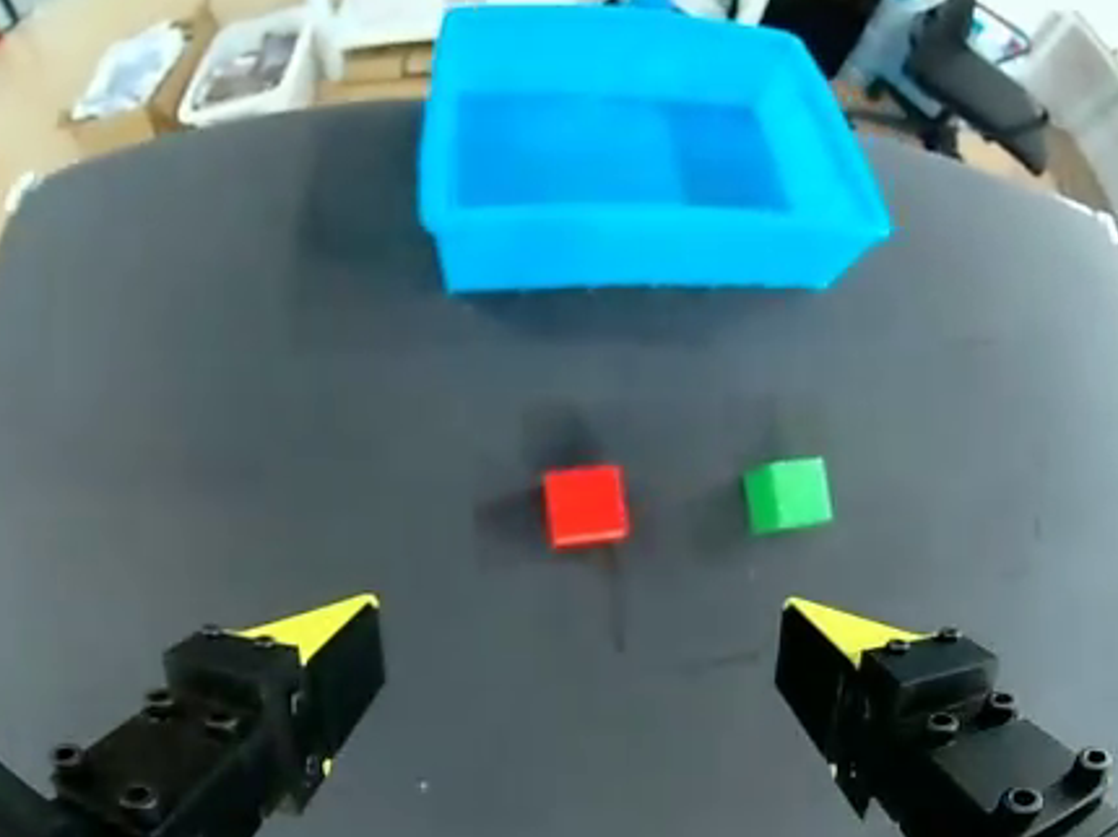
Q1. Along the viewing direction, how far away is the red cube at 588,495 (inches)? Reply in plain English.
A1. In this image, the depth of the red cube at 588,495 is roughly 9 in.

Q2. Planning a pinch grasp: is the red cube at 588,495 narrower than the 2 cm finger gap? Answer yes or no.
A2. No

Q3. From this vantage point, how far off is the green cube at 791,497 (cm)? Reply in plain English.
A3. Relative to the camera, the green cube at 791,497 sits at a depth of 23 cm.

